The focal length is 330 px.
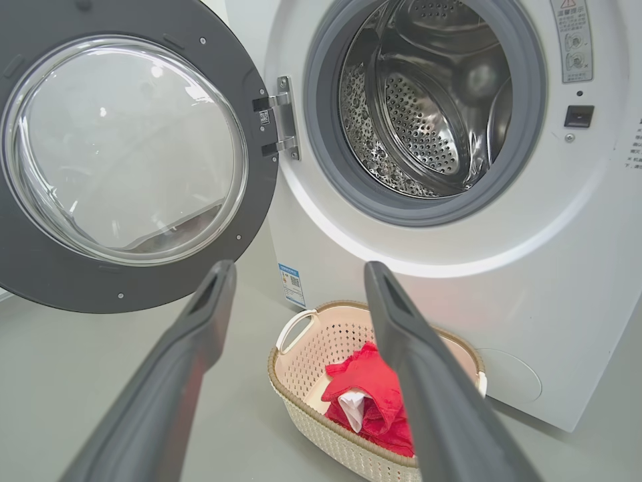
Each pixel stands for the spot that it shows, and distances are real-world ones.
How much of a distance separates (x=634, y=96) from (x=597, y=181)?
78mm

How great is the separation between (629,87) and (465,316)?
311 mm

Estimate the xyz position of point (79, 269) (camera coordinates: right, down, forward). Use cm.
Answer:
(-29.5, 3.4, 36.9)

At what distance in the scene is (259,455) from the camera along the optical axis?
498mm

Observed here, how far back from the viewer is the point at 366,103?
479 millimetres

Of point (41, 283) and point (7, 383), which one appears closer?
point (41, 283)

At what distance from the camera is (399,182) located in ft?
1.652

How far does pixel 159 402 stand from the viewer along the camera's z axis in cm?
5.9

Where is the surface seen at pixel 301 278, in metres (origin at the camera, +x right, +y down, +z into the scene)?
(-0.045, 0.081, 0.695)

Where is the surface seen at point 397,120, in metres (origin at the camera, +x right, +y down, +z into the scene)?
(0.108, -0.173, 0.506)

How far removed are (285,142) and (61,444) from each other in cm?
67.6

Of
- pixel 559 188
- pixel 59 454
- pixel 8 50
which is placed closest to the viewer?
pixel 8 50

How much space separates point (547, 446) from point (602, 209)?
362 mm

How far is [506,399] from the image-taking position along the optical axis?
0.516 m

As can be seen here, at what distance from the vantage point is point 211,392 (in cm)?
61.2

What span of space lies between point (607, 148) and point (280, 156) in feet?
1.359

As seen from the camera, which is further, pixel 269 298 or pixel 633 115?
pixel 269 298

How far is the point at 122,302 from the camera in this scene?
0.416m

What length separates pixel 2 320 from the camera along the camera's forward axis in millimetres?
885

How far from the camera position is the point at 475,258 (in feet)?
1.530

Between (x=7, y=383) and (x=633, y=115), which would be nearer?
(x=633, y=115)

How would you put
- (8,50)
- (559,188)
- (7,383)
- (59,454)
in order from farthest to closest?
(7,383) > (59,454) > (559,188) > (8,50)

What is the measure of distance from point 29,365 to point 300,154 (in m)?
0.832
